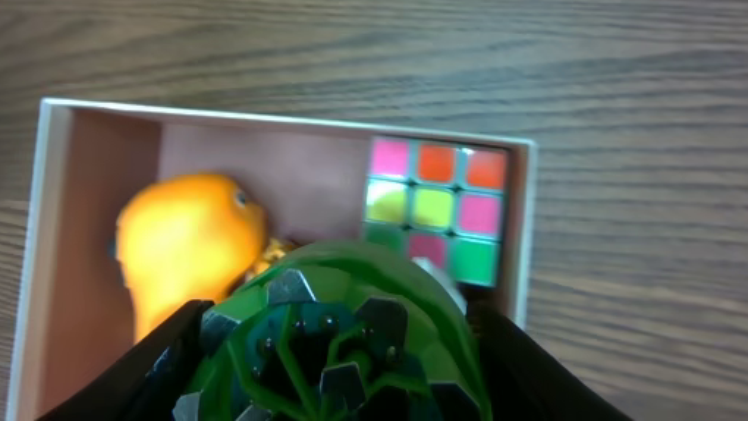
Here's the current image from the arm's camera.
To reach where the coloured cube near [436, 207] sits, must the dark green faceted toy move closer to the camera or farther from the camera?
A: closer
B: farther
Answer:
B
Is the measured width of the coloured cube near [436, 207] below 40 millimetres?
A: Yes
B: No
Answer:
A
